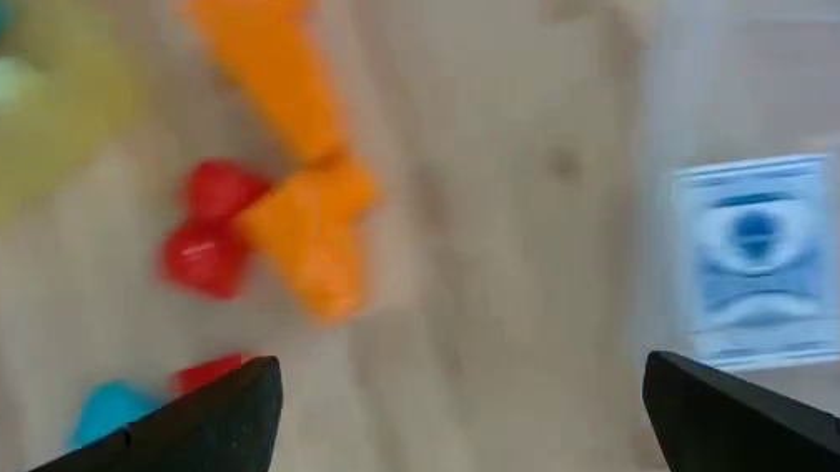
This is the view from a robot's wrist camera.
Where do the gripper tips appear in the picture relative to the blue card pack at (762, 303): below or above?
below
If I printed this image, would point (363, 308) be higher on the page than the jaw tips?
yes
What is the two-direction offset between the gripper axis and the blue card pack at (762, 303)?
right by 138 mm; down by 32 mm
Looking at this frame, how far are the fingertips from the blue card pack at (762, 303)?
approx. 188 mm
